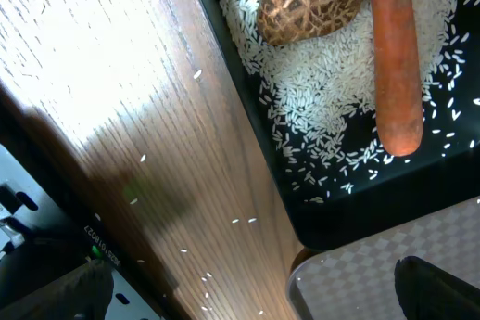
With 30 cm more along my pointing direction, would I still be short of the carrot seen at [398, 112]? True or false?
False
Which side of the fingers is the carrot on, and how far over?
Right: 9.2 cm
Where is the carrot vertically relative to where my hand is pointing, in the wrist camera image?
Up: 2.0 cm
